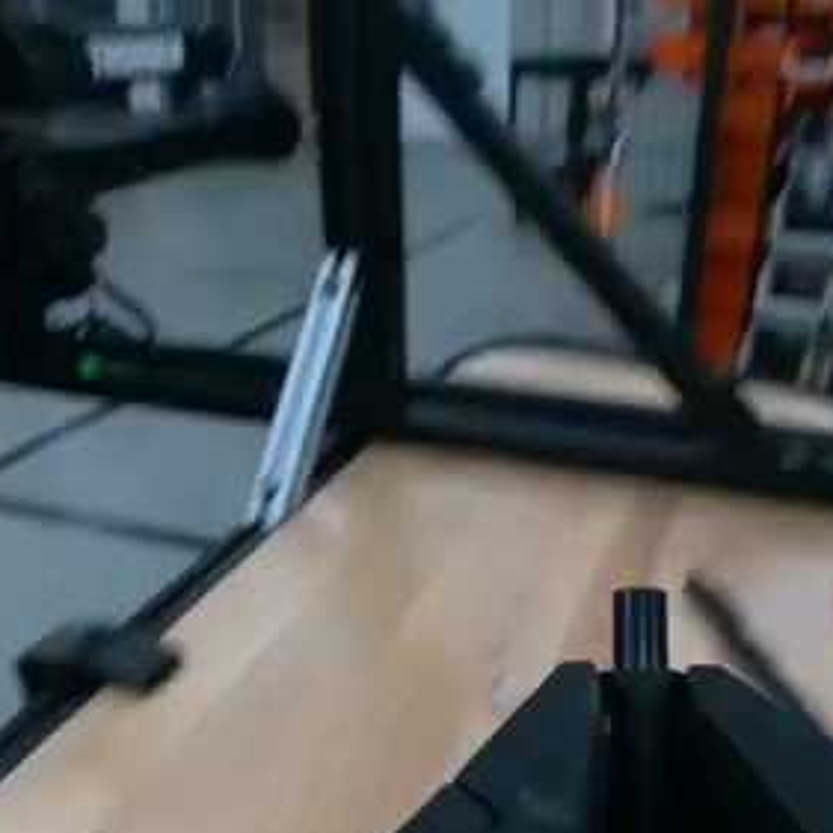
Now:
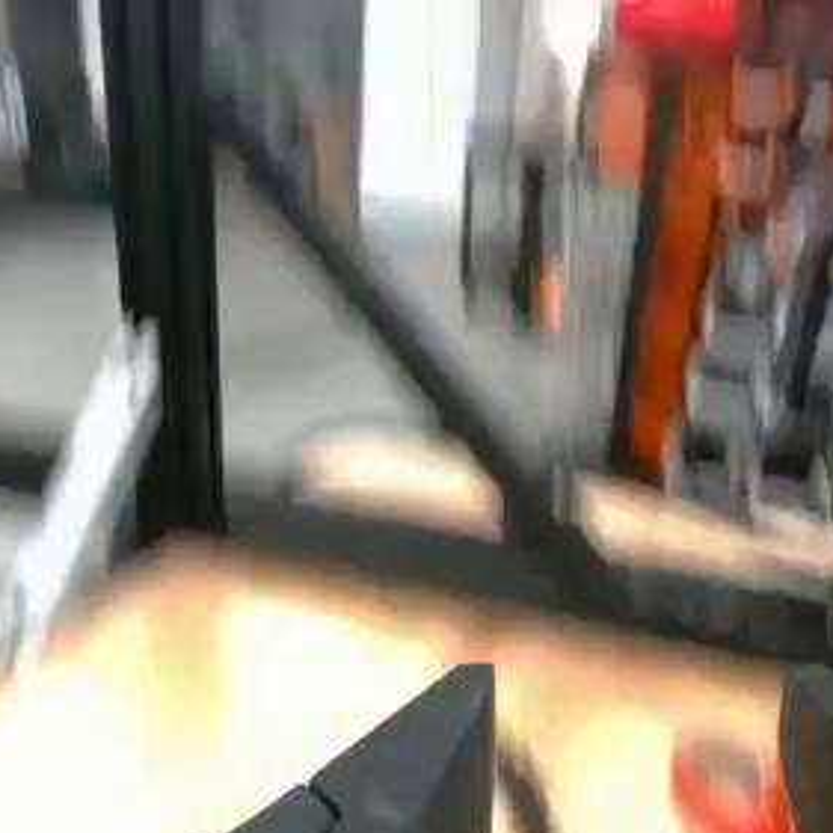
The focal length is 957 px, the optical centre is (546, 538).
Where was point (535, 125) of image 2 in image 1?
[577, 36]
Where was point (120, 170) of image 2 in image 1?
[321, 114]
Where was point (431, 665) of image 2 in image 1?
[621, 526]
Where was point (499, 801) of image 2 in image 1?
[694, 619]
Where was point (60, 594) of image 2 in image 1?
[301, 487]
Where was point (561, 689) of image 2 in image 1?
[732, 539]
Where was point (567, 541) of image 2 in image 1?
[728, 408]
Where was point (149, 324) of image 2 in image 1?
[352, 252]
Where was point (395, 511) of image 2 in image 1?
[559, 405]
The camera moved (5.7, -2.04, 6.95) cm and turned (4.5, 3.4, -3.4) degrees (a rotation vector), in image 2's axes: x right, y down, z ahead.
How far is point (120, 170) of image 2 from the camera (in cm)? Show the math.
In image 1: (321, 114)
Lens distortion: small
Without the rotation = (321, 114) rotated by (-4.5, -3.4, 3.4) degrees = (291, 182)
Parallax in x = 291 − 120 = 171 px
Pixels from centre = 291 − 546 = -255 px
Depth = (focal length × move right − pixels from centre × move ahead) / parallax = (957 × 5.7 − (-255) × 6.95) / 171 = (5454.9 − (-1772.25)) / 171 = 7227.15 / 171 = 42.3 cm
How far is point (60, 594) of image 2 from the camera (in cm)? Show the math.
In image 1: (301, 487)
Lens distortion: small
Without the rotation = (301, 487) rotated by (-4.5, -3.4, 3.4) degrees = (241, 546)
Parallax in x = 241 − 60 = 181 px
Pixels from centre = 241 − 546 = -305 px
Depth = (focal length × move right − pixels from centre × move ahead) / parallax = (957 × 5.7 − (-305) × 6.95) / 181 = (5454.9 − (-2119.75)) / 181 = 7574.65 / 181 = 41.8 cm
